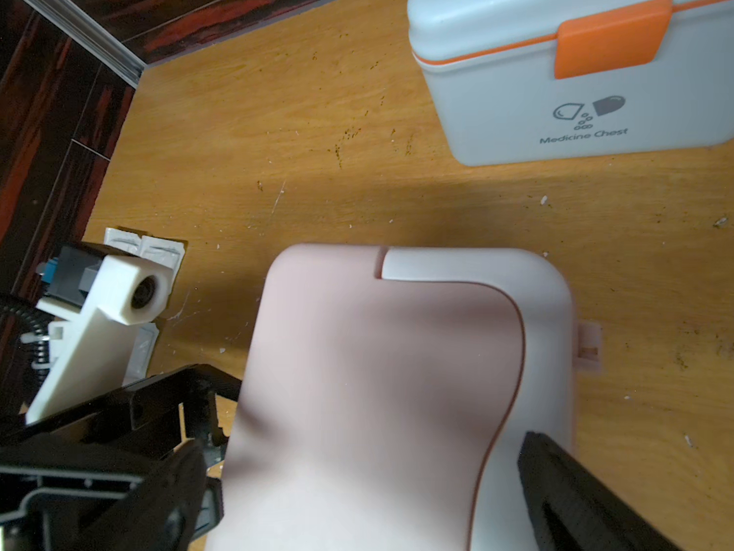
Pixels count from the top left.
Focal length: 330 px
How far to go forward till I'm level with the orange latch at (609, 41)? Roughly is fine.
14 centimeters

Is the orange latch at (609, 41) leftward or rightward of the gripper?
Right

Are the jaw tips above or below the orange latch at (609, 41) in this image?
Below

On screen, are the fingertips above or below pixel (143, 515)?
Above

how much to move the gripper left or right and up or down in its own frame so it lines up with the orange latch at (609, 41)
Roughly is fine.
13 centimeters right, then 11 centimeters up

